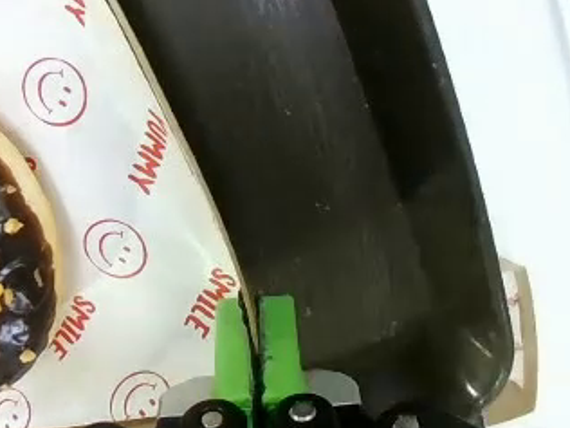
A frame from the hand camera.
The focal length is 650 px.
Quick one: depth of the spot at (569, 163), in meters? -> Around 0.432 metres
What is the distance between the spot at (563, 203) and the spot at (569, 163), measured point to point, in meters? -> Around 0.029 metres
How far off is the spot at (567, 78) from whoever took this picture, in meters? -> Around 0.407 metres
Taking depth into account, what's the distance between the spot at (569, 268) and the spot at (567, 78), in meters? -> Around 0.144 metres
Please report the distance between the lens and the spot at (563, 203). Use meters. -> Around 0.443 metres
